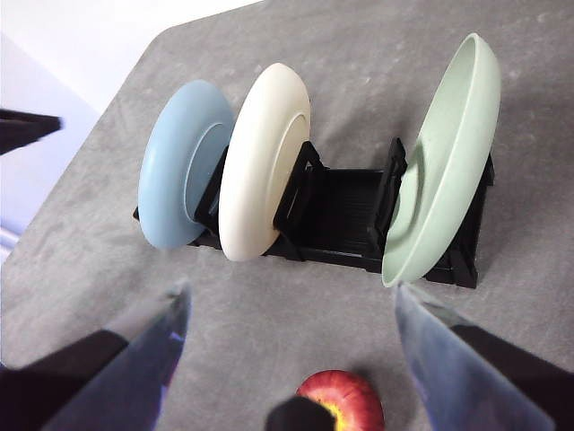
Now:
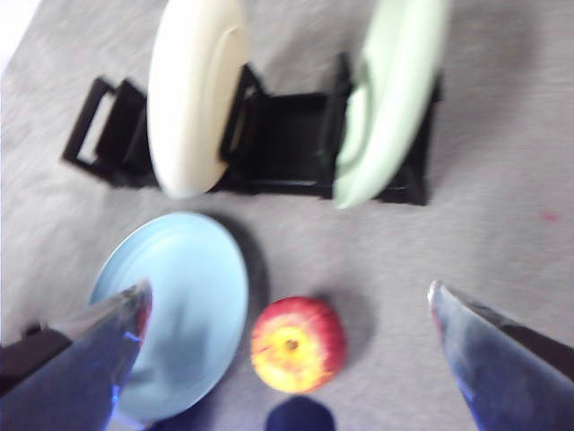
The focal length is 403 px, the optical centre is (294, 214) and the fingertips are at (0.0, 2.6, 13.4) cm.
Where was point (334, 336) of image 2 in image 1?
[372, 416]
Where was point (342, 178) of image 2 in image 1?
[390, 252]
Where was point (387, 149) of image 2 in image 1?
[435, 228]
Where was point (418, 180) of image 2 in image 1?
[466, 261]
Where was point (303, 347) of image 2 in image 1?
[340, 424]
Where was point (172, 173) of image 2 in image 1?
[232, 235]
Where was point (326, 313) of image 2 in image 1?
[365, 391]
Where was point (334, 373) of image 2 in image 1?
out of view
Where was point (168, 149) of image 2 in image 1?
[231, 214]
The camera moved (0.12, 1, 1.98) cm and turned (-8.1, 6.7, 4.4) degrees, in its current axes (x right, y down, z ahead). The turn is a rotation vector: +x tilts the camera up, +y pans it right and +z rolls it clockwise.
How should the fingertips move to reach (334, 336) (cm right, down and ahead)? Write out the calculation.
Match in image 1: (372, 416)
Lens distortion: small
Without the rotation = (372, 416) rotated by (8.1, -6.7, -4.4) degrees = (333, 342)
Disparity in y = 342 - 336 = 6 px, too small to triangulate
Estimated depth ≈ 30.9 cm
Right of the camera = (x - centre x) * depth / focal length = (334 - 294) * 30.9 / 403 = 3.1 cm
Down from the camera = (y - centre y) * depth / focal length = (336 - 214) * 30.9 / 403 = 9.4 cm
From the fingertips = (right, down, depth) - fingertips = (3.1, 9.4, 30.9) - (0.0, 2.6, 13.4) = (3.1, 6.8, 17.5) cm
Between the fingers? no
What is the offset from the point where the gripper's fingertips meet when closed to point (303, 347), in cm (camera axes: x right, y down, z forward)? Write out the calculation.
Match in image 1: (340, 424)
Lens distortion: small
Without the rotation = (340, 424) rotated by (8.1, -6.7, -4.4) degrees = (304, 353)
Disparity in y = 353 - 347 = 6 px, too small to triangulate
Estimated depth ≈ 30.9 cm
Right of the camera = (x - centre x) * depth / focal length = (303 - 294) * 30.9 / 403 = 0.7 cm
Down from the camera = (y - centre y) * depth / focal length = (347 - 214) * 30.9 / 403 = 10.2 cm
From the fingertips = (right, down, depth) - fingertips = (0.7, 10.2, 30.9) - (0.0, 2.6, 13.4) = (0.7, 7.6, 17.5) cm
Between the fingers? no
